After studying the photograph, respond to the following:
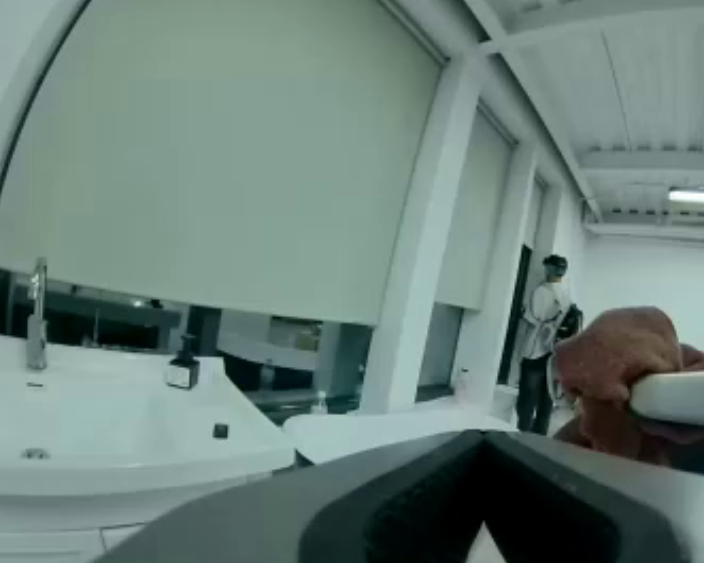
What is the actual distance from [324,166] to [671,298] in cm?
383.4

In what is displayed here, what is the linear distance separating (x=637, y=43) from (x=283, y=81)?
1992 millimetres

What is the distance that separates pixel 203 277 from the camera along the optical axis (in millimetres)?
1133

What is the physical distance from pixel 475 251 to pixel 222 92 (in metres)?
1.75

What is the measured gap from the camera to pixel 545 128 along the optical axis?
7.256 feet

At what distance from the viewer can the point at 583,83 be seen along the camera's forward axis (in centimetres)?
165.5

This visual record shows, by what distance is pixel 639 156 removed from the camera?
1.97 m

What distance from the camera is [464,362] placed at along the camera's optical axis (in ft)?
7.50

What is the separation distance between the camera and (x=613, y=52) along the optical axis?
50.52 inches

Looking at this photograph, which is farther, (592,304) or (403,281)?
(592,304)

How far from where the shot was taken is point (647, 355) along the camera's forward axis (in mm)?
127

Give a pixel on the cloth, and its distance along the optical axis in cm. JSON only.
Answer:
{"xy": [617, 357], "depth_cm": 13.8}

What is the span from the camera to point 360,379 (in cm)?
192.3

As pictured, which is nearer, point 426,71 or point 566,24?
point 566,24

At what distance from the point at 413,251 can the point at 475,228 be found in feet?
2.58

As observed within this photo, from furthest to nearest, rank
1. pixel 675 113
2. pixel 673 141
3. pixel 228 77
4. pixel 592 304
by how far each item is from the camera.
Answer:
pixel 592 304
pixel 673 141
pixel 675 113
pixel 228 77

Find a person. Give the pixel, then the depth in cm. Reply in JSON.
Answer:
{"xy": [543, 336], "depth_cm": 210.8}

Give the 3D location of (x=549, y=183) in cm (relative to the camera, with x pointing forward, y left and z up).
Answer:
(271.6, -191.8, 102.2)

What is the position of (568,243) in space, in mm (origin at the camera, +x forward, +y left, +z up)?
(2903, -2295, 432)
